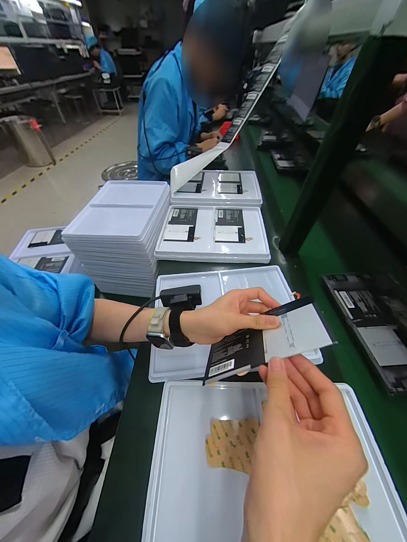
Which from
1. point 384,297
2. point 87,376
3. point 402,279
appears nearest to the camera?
point 87,376

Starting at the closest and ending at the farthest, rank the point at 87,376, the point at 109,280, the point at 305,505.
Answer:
the point at 305,505
the point at 87,376
the point at 109,280

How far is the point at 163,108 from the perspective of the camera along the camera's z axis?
0.751 meters

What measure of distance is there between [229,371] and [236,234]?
416 millimetres

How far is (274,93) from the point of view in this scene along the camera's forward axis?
60.36 inches

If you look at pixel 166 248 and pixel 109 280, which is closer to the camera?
pixel 166 248

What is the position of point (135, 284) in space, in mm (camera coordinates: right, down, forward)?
(-245, 47, 690)

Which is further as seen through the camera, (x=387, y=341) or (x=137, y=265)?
(x=137, y=265)

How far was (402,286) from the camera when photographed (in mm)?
473

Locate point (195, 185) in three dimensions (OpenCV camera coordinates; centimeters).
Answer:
(-3.2, -34.0, 75.6)

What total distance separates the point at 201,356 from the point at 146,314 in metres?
0.139

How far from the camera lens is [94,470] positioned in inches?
11.83

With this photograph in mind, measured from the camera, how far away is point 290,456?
13.7 centimetres

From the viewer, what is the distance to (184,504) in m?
0.269

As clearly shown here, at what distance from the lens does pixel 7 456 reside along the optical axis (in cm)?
16.3

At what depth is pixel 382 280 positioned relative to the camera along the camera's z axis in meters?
0.473

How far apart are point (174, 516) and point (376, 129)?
1860mm

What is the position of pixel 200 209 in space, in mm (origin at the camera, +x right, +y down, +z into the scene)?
(-9, -220, 680)

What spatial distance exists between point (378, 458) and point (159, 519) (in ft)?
1.051

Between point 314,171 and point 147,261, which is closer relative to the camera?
point 314,171

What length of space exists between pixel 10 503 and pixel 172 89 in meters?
1.059

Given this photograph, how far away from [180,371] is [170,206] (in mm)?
541

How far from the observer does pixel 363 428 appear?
11.56 inches
